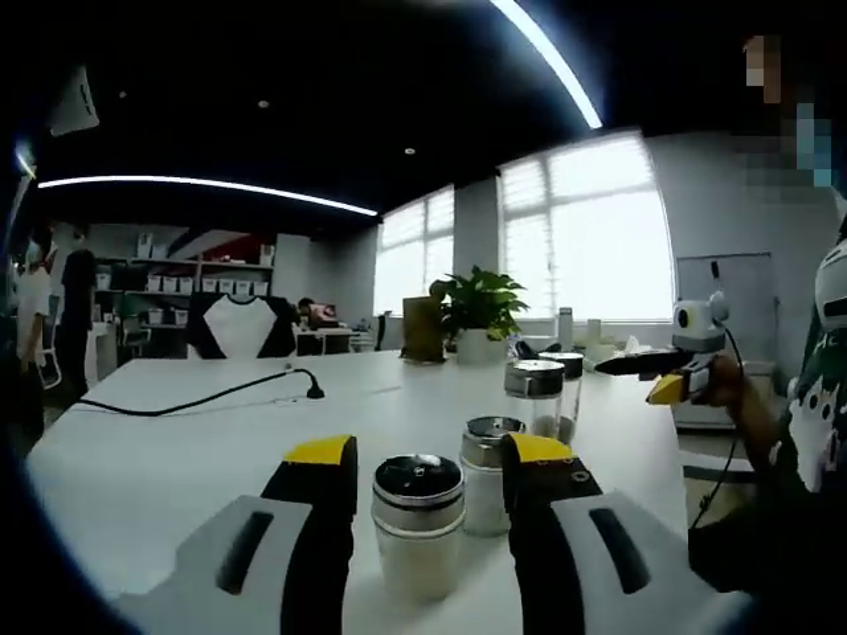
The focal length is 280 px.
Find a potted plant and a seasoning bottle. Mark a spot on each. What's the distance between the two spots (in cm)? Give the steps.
Potted plant: pixel (478, 304), depth ≈ 99.9 cm
Seasoning bottle: pixel (534, 380), depth ≈ 21.4 cm
Gap across the image ≈ 12.0 cm
Depth gap = 99.9 - 21.4 = 78.5 cm
Straight-line distance = sqrt(gap across the image^2 + depth gap^2) = sqrt(12.0^2 + 78.5^2) = 79.4 cm
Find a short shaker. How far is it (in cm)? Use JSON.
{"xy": [418, 488], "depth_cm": 10.2}
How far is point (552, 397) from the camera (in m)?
0.211
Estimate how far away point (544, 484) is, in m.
0.069
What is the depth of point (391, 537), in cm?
9.8
